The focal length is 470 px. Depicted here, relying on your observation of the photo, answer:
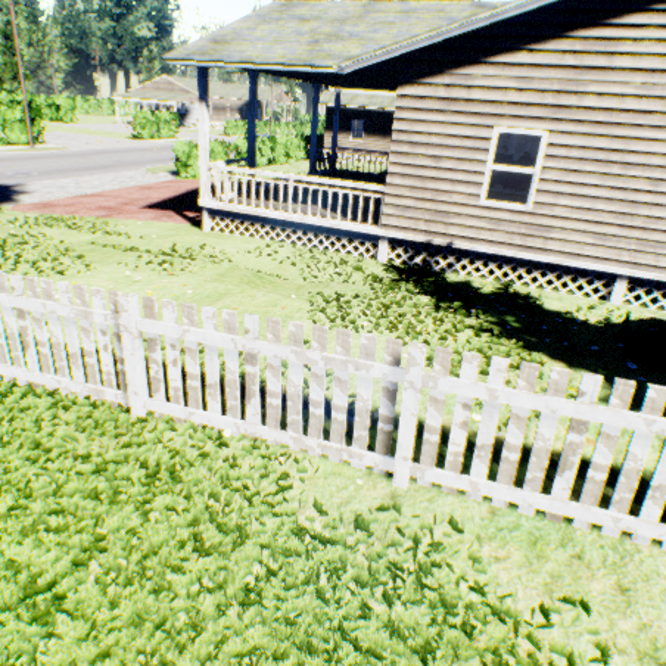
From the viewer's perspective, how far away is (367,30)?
1114 cm

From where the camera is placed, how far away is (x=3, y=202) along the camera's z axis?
1679 centimetres

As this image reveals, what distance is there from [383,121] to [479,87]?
2639cm

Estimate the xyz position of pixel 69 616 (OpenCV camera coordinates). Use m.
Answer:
(-1.48, 1.57, 2.78)

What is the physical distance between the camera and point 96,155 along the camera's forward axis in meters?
30.8

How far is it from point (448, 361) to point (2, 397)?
14.1 ft

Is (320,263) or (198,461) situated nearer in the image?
(198,461)

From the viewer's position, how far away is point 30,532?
317cm

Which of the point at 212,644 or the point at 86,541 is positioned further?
the point at 86,541

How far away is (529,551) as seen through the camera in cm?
340

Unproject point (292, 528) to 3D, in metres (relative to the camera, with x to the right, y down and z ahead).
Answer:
(-0.28, 1.31, 3.37)

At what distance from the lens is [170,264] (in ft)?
28.2

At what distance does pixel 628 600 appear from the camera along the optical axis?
10.3 feet

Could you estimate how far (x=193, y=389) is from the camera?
421cm

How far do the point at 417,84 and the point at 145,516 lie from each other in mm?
9365

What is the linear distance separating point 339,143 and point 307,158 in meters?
4.92

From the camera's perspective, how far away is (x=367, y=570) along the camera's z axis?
3159mm

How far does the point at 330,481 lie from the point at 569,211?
27.0 feet

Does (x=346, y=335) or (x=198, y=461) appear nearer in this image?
(x=346, y=335)

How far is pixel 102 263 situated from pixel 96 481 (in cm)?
593

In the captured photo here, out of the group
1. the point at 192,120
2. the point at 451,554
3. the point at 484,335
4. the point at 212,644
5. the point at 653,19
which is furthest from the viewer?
the point at 192,120

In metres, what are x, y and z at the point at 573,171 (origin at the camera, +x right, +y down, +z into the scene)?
(4.76, -3.22, 9.15)

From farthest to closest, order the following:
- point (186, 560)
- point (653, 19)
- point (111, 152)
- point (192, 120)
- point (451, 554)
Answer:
point (192, 120) → point (111, 152) → point (653, 19) → point (451, 554) → point (186, 560)
